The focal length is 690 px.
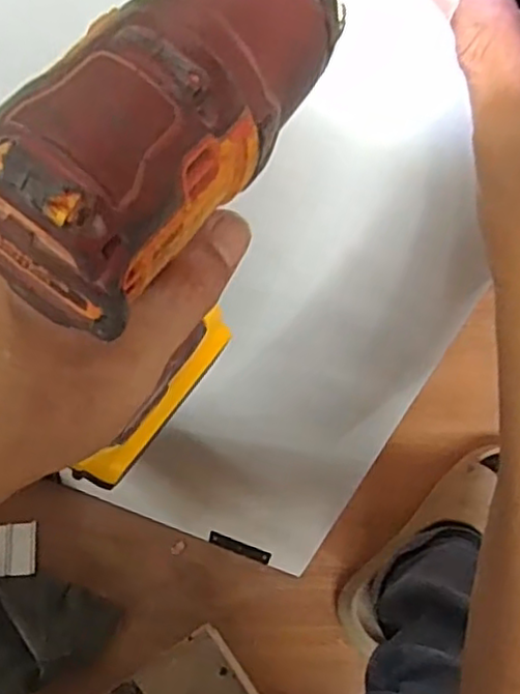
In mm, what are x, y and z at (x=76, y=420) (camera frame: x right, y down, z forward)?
(-60, 24, 219)

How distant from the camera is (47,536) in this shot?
800 mm

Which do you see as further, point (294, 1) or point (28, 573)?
point (28, 573)

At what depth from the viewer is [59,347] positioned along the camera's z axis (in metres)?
0.21

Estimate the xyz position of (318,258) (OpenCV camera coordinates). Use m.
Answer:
(0.032, -0.049, 0.405)

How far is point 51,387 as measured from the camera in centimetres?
21.2

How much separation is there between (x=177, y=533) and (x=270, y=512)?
0.13 meters

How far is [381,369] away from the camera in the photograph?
1.518 ft

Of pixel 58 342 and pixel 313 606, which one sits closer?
pixel 58 342

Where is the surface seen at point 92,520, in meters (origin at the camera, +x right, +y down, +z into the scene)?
(-0.205, 0.212, 0.815)

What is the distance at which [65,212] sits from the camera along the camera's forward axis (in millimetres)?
145

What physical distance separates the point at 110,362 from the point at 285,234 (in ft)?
0.67

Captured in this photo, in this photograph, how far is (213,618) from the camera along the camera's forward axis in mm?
769

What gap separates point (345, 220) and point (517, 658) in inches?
8.87

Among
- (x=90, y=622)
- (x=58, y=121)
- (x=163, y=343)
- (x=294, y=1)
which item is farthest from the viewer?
(x=90, y=622)

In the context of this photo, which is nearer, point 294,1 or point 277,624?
point 294,1

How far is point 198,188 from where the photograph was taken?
0.565ft

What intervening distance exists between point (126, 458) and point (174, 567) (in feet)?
1.66

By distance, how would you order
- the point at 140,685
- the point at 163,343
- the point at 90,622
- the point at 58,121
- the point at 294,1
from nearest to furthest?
the point at 58,121 → the point at 294,1 → the point at 163,343 → the point at 140,685 → the point at 90,622

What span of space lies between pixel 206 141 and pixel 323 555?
702 mm

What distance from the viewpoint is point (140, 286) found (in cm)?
17.1

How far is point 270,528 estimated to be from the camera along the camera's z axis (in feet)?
2.51

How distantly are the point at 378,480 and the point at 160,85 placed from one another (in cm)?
70.7
